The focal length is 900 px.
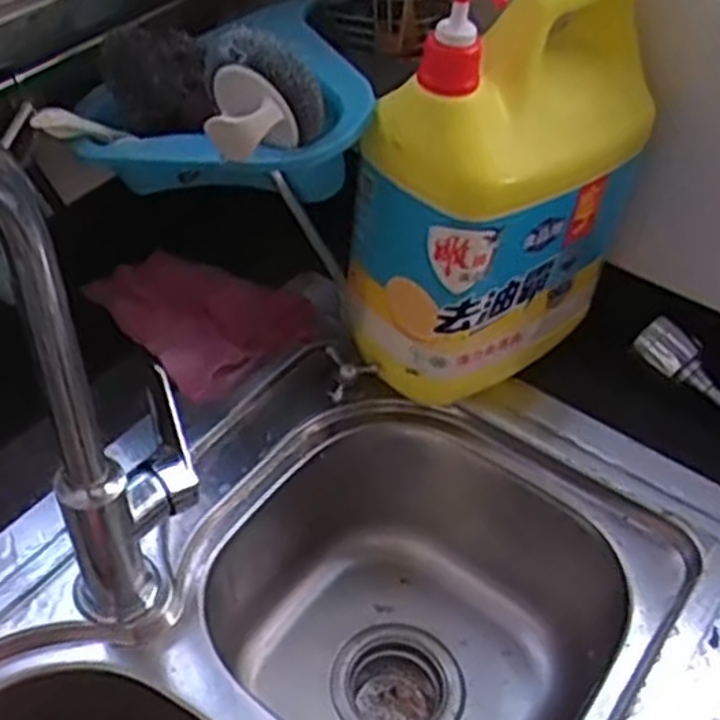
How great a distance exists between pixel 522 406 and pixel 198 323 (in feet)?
0.93

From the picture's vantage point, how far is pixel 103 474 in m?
0.51

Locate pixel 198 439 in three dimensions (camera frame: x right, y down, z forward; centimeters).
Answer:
(-12.7, 6.2, 69.9)

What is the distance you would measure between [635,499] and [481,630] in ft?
0.62

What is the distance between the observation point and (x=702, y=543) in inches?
25.78

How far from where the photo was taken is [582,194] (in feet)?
2.03

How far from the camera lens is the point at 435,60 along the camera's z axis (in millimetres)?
548

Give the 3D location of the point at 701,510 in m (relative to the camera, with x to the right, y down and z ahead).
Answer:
(0.256, 0.113, 0.677)

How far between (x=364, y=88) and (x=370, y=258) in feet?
0.40

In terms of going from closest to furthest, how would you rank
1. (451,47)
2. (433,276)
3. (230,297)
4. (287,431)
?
1. (451,47)
2. (433,276)
3. (287,431)
4. (230,297)

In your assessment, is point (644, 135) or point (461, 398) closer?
point (644, 135)

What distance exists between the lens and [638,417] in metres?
0.77

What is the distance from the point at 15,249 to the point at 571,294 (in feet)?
1.48

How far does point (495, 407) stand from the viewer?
0.74 metres

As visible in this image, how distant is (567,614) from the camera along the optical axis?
0.75 meters

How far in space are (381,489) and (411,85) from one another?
0.36 metres

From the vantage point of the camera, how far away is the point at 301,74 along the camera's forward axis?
1.801 ft

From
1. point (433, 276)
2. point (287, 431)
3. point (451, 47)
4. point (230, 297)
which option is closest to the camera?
point (451, 47)

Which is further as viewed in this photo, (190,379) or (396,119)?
(190,379)

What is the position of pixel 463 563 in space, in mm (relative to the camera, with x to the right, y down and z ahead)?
(92, 181, 791)

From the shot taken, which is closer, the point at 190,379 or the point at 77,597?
the point at 77,597

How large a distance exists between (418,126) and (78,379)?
0.26 metres

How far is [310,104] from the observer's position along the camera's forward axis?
0.56m
